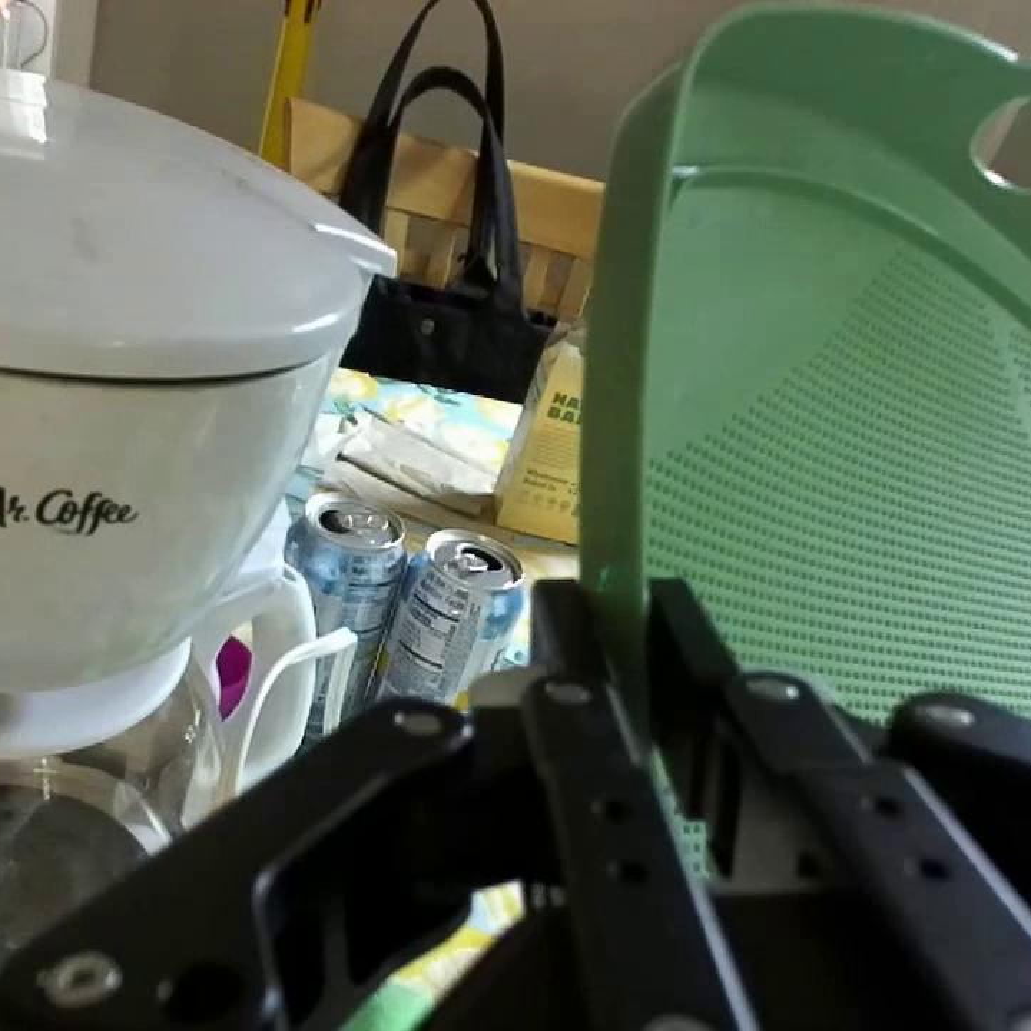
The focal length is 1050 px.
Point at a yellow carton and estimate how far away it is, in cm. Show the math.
Pixel: (540, 477)
Edge pixels: (535, 535), (540, 360)
Span in pixels = √((540 − 535)² + (535 − 360)²) = 175 px
True span ≈ 13.9 cm
Distance = focal length × true span / span in pixels = 1050 × 13.9 / 175 = 83.4 cm
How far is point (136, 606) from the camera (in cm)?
23.4
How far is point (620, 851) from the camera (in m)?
0.092
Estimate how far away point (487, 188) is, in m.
1.214
